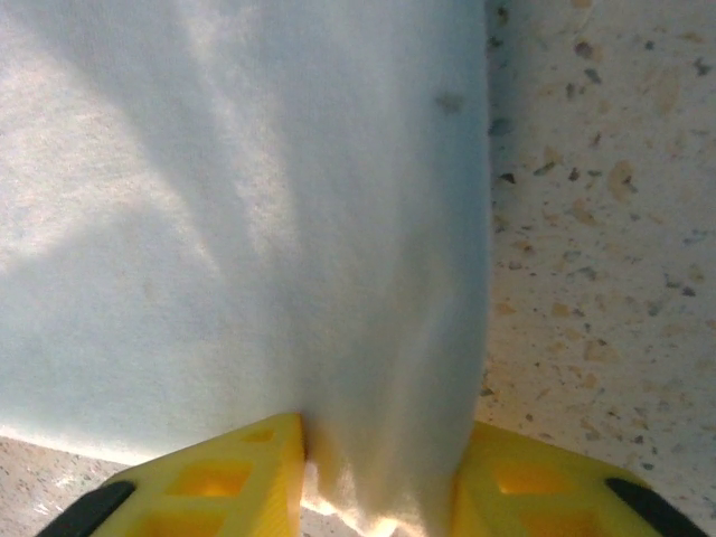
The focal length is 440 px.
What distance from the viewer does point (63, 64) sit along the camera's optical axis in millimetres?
88

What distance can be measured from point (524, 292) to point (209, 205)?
64mm

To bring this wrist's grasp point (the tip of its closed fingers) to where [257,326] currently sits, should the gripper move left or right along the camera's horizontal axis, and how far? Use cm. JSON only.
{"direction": "left", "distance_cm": 2.4}

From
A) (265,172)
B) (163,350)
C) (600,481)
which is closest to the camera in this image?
(600,481)

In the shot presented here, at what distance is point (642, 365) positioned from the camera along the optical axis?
74 mm

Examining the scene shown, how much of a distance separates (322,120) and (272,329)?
0.045m

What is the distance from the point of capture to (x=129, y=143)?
0.095m

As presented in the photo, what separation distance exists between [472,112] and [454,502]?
61mm

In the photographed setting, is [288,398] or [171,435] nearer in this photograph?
[288,398]

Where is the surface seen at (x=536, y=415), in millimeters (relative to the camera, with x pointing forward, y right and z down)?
(85, 34, 28)

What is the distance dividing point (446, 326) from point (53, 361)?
0.119 metres

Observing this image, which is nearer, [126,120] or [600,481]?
[600,481]

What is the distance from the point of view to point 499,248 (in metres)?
0.076

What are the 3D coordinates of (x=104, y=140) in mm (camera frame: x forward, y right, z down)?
(98, -57, -30)

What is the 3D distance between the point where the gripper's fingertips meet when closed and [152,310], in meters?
0.060

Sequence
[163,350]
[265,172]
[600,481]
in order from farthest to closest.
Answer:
[163,350]
[265,172]
[600,481]

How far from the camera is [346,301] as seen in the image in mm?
87

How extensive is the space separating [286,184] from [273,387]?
4.6 cm

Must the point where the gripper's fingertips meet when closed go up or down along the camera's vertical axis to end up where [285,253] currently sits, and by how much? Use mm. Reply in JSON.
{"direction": "up", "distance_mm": 39}

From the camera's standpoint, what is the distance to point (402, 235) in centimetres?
7.8

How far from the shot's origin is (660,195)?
6.4 centimetres

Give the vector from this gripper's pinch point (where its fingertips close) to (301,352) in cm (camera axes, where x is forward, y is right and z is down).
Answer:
(0.1, -1.4, -1.8)

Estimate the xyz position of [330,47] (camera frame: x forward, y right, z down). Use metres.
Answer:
(0.071, -0.005, -0.037)

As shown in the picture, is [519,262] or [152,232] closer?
[519,262]

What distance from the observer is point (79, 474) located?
0.171m

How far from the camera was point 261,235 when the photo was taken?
89mm

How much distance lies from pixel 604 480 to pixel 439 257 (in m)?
0.042
